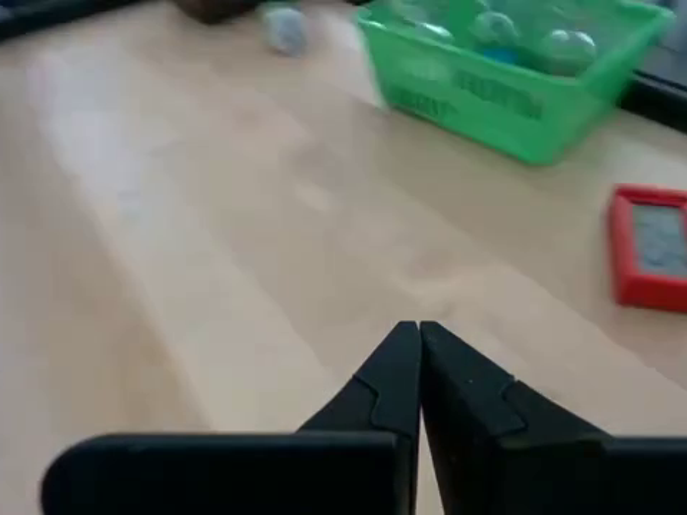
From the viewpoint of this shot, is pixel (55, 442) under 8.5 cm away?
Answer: Nope
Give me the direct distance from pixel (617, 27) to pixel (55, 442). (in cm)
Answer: Looks like 33.8 cm.
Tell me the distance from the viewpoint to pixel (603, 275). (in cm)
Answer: It's about 20.2 cm away.
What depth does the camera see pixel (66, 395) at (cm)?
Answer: Depth: 19.1 cm.
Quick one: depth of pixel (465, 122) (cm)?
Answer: I'd estimate 27.4 cm.
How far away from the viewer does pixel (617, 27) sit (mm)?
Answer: Roughly 252 mm from the viewpoint.
